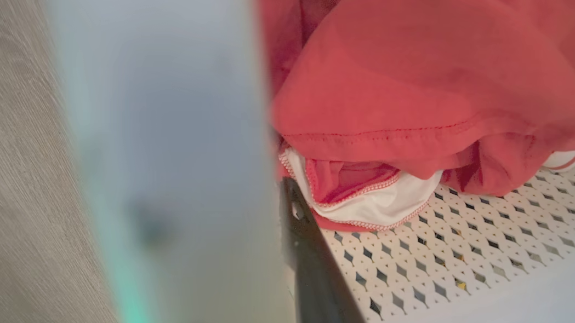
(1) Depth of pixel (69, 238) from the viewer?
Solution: Roughly 15.8 in.
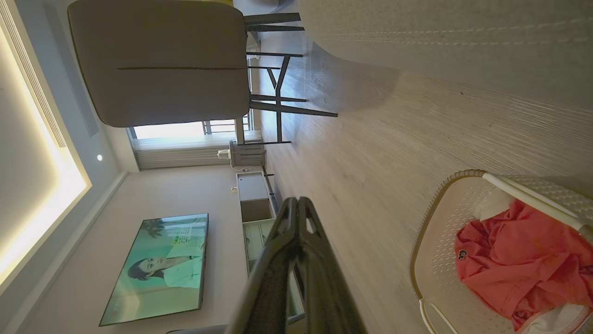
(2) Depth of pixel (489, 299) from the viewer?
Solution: Roughly 14.6 in.
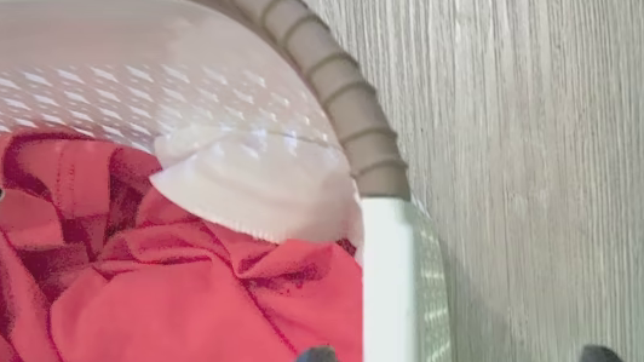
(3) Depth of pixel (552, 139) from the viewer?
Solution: Roughly 10.1 in.
